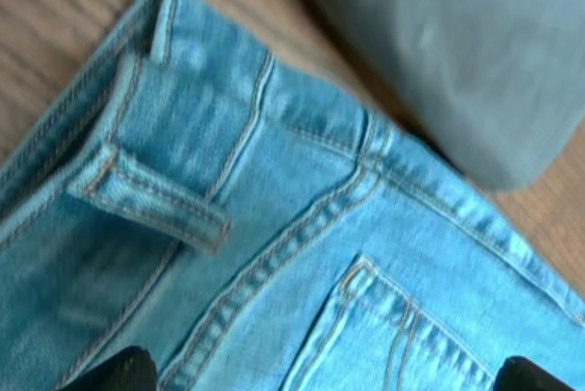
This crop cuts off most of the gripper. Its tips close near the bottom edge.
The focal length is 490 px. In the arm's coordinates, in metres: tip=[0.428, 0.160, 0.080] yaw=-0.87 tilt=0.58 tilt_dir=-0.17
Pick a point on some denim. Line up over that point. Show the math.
Denim: at (214, 221)
Spot straight below the gripper: (228, 285)
Offset right in the picture ≈ -0.004 m
Offset up in the picture ≈ 0.022 m
Picture right, in the arm's axes = (cos(yaw), sin(yaw)) = (cos(-0.87), sin(-0.87)) = (0.645, -0.764)
Picture up, in the arm's axes = (-sin(yaw), cos(yaw)) = (0.764, 0.645)
Move = offset right × picture right + offset up × picture up = -0.004 × (0.645, -0.764) + 0.022 × (0.764, 0.645) = (0.014, 0.017) m
New position = tip + move = (0.428, 0.160) + (0.014, 0.017) = (0.442, 0.177) m
Distance to move = √(0.014² + 0.017²) = 0.022 m
Lined up already (within 0.02 m)? 0.022 ≥ 0.02, so no
